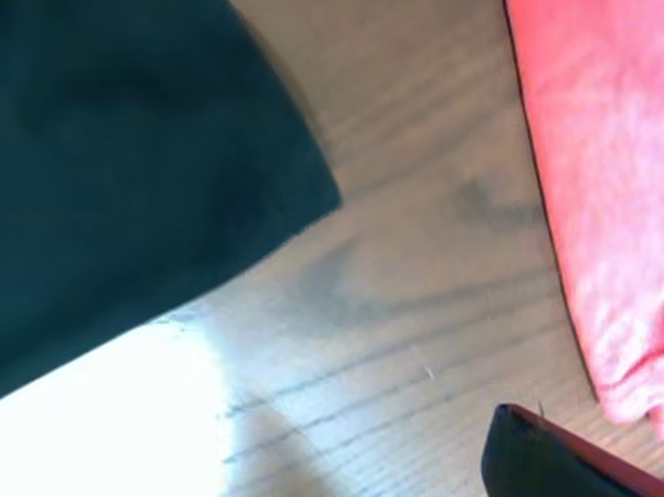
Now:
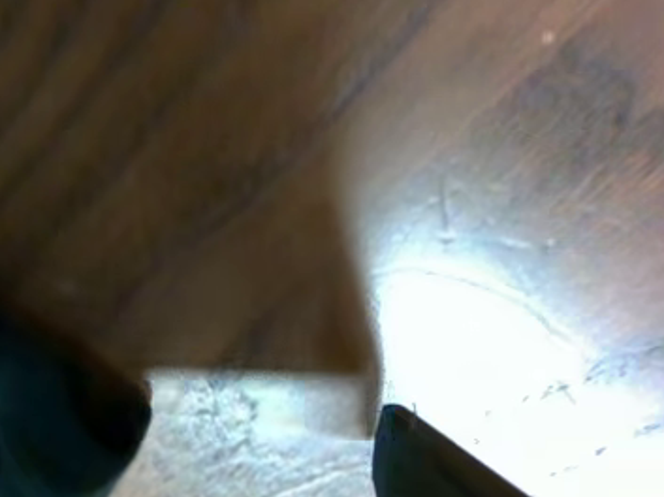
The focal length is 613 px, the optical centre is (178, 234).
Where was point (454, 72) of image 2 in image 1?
[441, 175]
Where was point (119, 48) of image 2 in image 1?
[352, 130]
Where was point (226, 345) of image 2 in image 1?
[338, 245]
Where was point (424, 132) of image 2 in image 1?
[427, 191]
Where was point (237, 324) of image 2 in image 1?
[345, 238]
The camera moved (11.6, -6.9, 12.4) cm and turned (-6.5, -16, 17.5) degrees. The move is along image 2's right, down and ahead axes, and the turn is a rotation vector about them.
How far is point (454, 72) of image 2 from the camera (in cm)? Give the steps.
Match in image 1: (441, 175)
Lens distortion: small
Corrected for the turn = (441, 175) rotated by (6.5, 16, -17.5) degrees = (636, -36)
Disparity in x = 636 - 454 = 182 px
Pixels from centre = 636 - 178 = 458 px
Depth = (focal length * move right - pixels from centre * move ahead) / disparity = (613 * 11.6 - 458 * 12.4) / 182 = (7110.8 - 5679.2) / 182 = 1431.6 / 182 = 7.9 cm
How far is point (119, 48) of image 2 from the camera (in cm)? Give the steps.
Match in image 1: (352, 130)
Lens distortion: small
Corrected for the turn = (352, 130) rotated by (6.5, 16, -17.5) degrees = (506, -45)
Disparity in x = 506 - 119 = 387 px
Pixels from centre = 506 - 178 = 328 px
Depth = (focal length * move right - pixels from centre * move ahead) / disparity = (613 * 11.6 - 328 * 12.4) / 387 = (7110.8 - 4067.2) / 387 = 3043.6 / 387 = 7.9 cm
